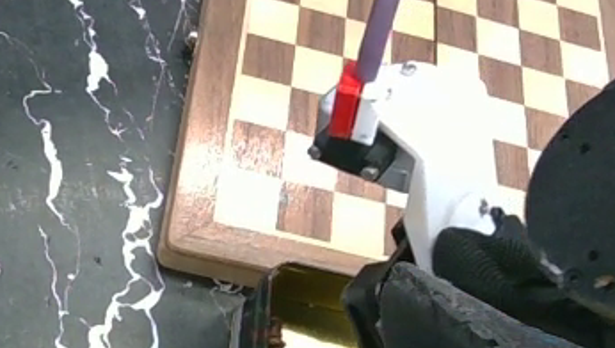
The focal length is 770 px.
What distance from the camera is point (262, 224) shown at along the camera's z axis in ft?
1.30

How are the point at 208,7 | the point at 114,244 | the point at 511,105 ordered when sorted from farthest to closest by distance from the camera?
1. the point at 511,105
2. the point at 208,7
3. the point at 114,244

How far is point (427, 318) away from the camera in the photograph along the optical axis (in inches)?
5.10

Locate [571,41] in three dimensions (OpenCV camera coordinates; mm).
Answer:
(168, -86, 541)

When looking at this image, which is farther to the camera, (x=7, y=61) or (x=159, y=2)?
(x=159, y=2)

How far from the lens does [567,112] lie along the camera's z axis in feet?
1.67

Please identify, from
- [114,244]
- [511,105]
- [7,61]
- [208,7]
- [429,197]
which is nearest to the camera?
[429,197]

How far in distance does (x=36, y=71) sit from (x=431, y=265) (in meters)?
0.27

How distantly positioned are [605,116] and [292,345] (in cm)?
24.4

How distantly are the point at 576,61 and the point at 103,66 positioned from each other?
0.997 ft

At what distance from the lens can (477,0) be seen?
0.53 meters

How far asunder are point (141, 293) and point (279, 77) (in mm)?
148

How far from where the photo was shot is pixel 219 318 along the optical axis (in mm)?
392

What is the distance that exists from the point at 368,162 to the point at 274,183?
16.2 cm

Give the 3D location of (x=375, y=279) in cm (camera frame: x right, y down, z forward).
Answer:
(2.2, 3.6, 26.5)

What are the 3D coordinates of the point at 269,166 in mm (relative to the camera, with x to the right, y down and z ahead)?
(-22, -4, 415)

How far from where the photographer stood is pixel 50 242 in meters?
0.38

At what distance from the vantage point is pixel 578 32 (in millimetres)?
548

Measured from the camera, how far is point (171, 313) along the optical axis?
0.38m

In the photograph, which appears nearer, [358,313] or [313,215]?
[358,313]

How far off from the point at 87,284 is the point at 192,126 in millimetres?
101

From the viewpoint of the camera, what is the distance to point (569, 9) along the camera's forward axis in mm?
555

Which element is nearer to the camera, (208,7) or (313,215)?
(313,215)
